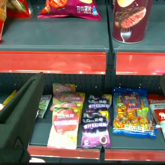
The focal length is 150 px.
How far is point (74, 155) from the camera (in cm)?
55.9
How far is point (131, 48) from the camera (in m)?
0.268
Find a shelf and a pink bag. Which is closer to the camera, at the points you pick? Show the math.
Shelf: pixel (60, 37), depth ≈ 30.8 cm
Pink bag: pixel (68, 8), depth ≈ 37.6 cm
Compare the depths: 30.8 < 37.6
Answer: shelf
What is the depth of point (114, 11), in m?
0.276
